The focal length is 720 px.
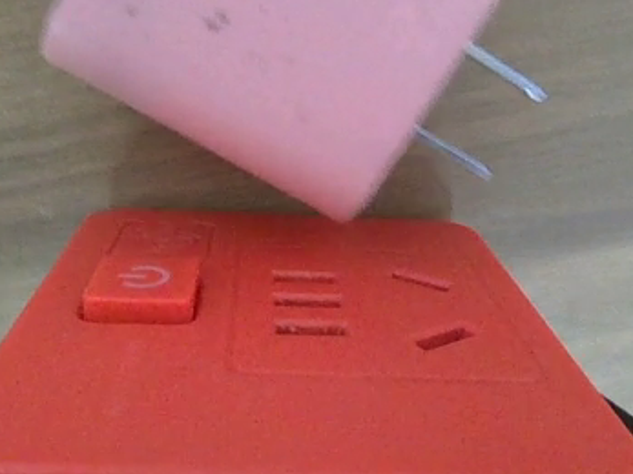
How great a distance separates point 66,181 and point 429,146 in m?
0.06

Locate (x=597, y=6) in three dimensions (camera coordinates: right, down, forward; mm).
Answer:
(42, -34, 105)

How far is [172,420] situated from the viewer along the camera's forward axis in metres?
0.06

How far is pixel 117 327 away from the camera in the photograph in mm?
77

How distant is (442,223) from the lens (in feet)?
0.37

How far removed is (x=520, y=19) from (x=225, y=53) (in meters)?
0.05

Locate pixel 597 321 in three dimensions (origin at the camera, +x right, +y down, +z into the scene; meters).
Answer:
(0.047, 0.014, 0.123)

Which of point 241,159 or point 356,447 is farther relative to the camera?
point 241,159

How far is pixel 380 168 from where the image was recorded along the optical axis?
84 millimetres

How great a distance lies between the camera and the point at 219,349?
0.245 feet

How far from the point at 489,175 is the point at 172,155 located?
0.05 m

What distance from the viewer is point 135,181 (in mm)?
109

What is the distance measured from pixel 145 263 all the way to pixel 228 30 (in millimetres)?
31

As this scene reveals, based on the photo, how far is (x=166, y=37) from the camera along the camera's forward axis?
0.08 m

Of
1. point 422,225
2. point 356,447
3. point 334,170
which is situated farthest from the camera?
point 422,225

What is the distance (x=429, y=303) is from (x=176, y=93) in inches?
1.54

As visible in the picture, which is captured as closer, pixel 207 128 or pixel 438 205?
pixel 207 128

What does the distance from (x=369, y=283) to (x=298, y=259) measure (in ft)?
0.04

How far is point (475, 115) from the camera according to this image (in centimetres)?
11.0

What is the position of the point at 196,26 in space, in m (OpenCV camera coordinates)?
(-0.013, -0.023, 0.076)

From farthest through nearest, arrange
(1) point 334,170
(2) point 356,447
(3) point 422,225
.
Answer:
(3) point 422,225
(1) point 334,170
(2) point 356,447

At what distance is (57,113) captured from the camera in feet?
0.34

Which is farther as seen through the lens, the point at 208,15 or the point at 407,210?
the point at 407,210
